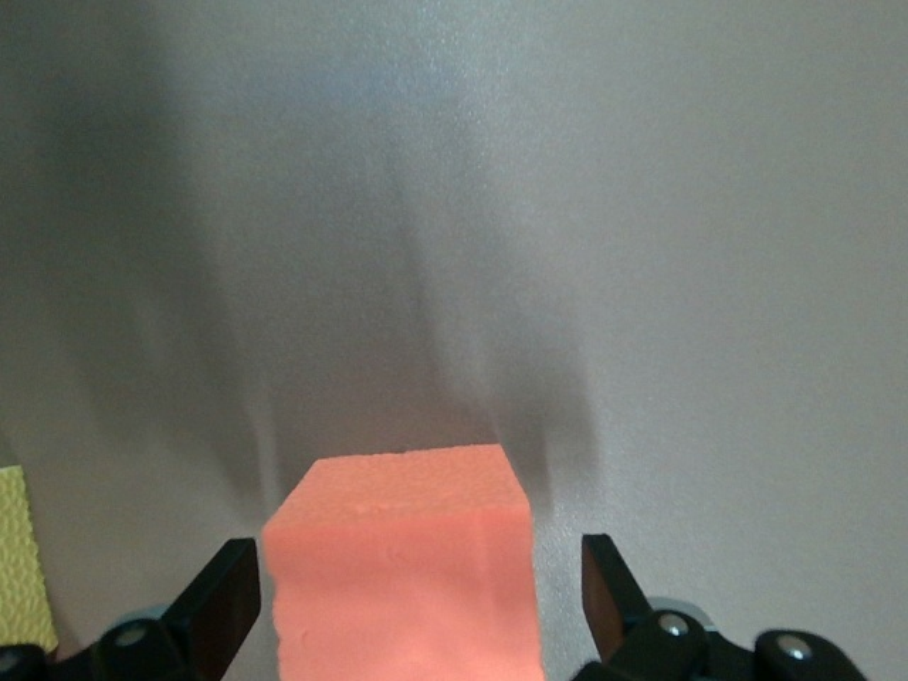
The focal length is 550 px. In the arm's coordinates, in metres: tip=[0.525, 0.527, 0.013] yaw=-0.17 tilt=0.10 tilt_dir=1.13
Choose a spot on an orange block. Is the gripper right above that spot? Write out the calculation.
Orange block: at (399, 554)
Where the gripper would land: (421, 542)
Offset right in the image ≈ -0.003 m
Offset up in the image ≈ 0.013 m, ignoring height (the point only appears below the landing spot because of the viewpoint)
Image right, in the arm's axes = (cos(yaw), sin(yaw)) = (cos(-0.17), sin(-0.17)) = (0.986, -0.169)
Image up, in the arm's axes = (-sin(yaw), cos(yaw)) = (0.169, 0.986)
Move = offset right · image right + offset up · image up = -0.003 · (0.986, -0.169) + 0.013 · (0.169, 0.986) = (-0.001, 0.013) m
Target = tip + move = (0.525, 0.527) + (-0.001, 0.013) = (0.524, 0.540) m
Distance to move = √((-0.001)² + 0.013²) = 0.013 m
Lined up (within 0.02 m)? 0.013 < 0.02, so yes
